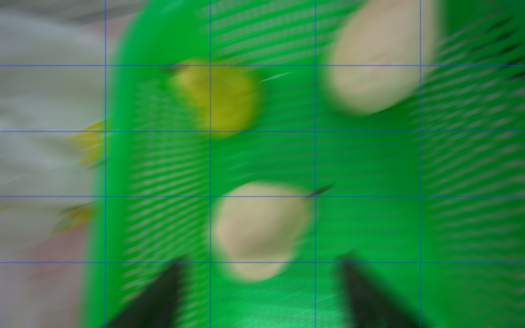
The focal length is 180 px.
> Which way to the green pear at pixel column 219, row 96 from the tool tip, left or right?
Left.
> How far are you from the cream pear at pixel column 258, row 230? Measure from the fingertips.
2.7 cm.
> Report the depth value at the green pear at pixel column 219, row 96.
15.4 cm.
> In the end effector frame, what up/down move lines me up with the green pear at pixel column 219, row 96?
6.4 cm up.
